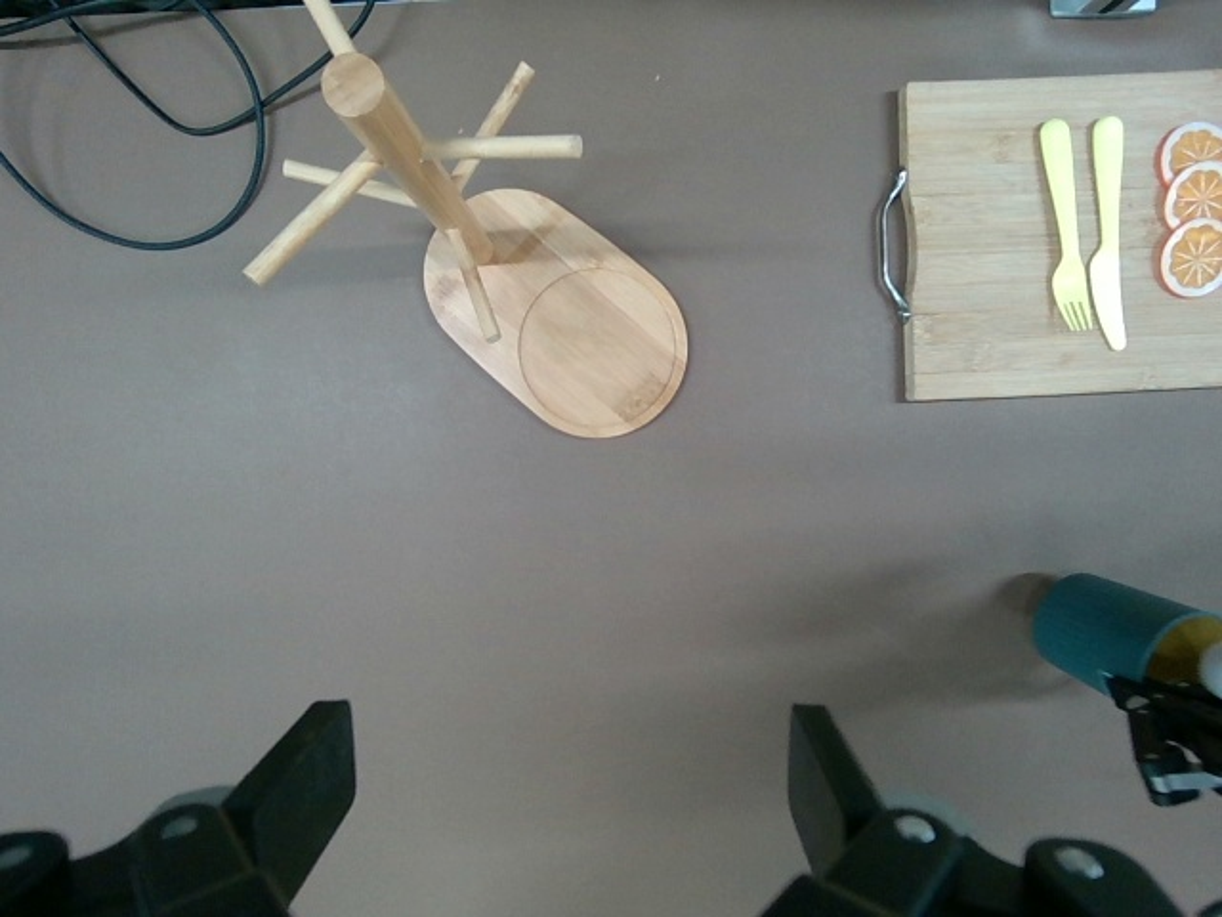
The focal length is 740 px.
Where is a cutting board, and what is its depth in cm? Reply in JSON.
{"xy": [993, 268], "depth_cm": 56.2}
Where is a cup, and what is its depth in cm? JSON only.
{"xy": [1117, 627], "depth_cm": 49.7}
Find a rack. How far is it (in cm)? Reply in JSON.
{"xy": [575, 325], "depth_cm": 56.4}
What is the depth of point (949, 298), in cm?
56.3
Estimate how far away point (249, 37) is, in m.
0.56
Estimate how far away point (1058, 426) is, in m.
0.59
